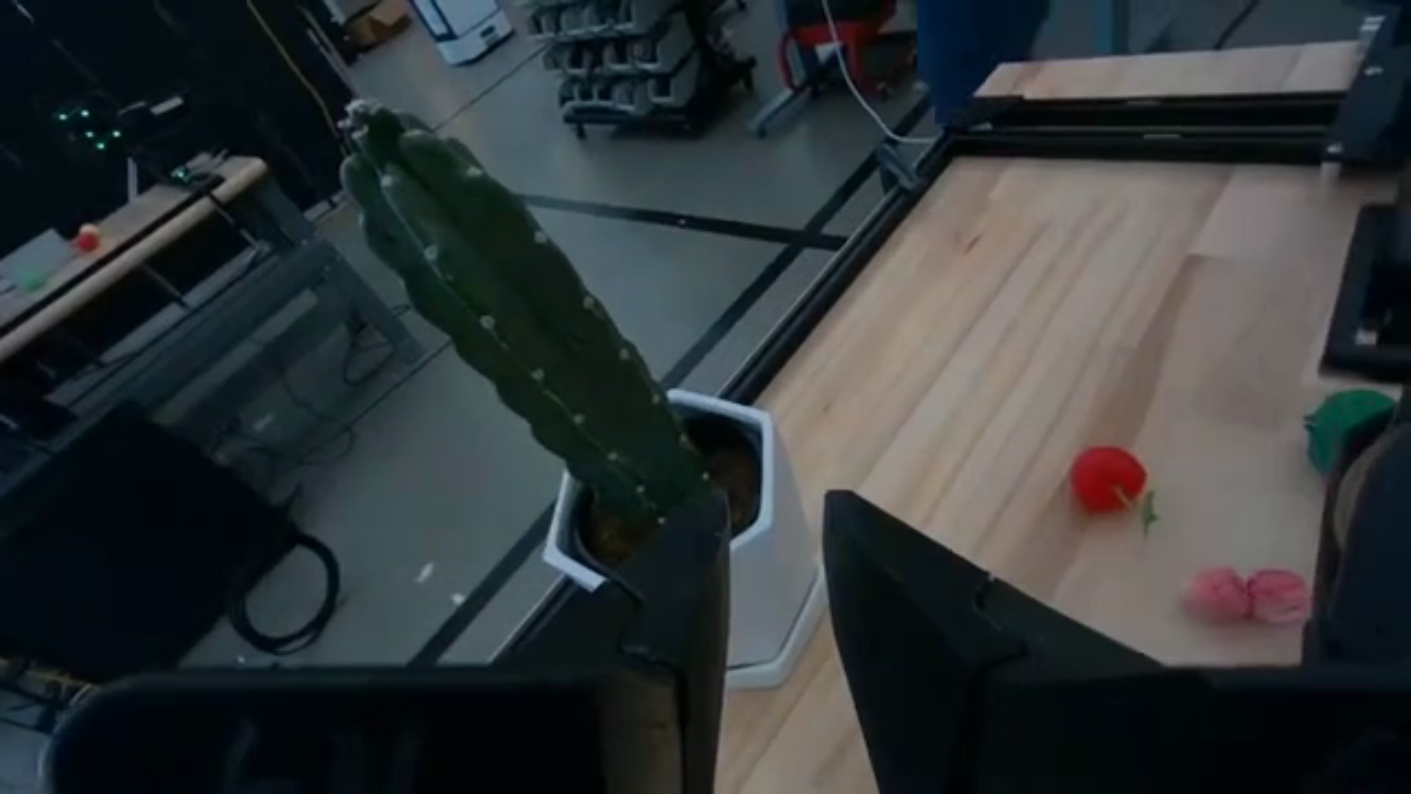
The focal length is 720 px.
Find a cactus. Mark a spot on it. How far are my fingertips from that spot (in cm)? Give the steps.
Where the fingertips would meet: pixel (776, 529), depth ~ 11.0 cm
Cactus: pixel (519, 309), depth ~ 27.3 cm
Ahead = object depth - fingertip depth = 27.3 - 11.0 = 16.3 cm
Right of the fingertips ~ -8.3 cm
Down from the fingertips ~ -5.5 cm
Straight-line distance = sqrt(ahead**2 + right**2 + down**2) = sqrt(16.3**2 + (-8.3)**2 + (-5.5)**2) = 19.1 cm
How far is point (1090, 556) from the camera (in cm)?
41.4
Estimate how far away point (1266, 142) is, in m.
0.57
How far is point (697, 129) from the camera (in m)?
3.10
